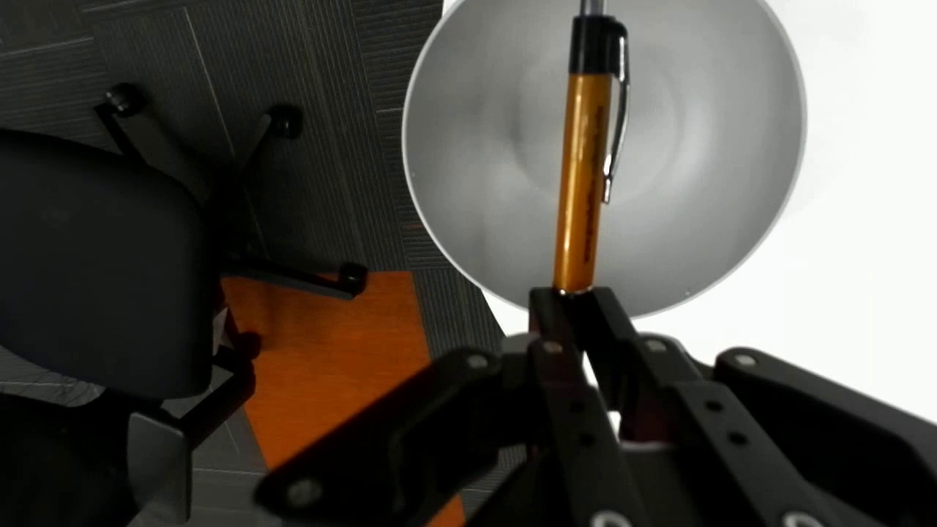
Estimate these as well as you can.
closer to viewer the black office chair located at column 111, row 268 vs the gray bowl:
The gray bowl.
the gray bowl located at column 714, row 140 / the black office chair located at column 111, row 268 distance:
89.4 centimetres.
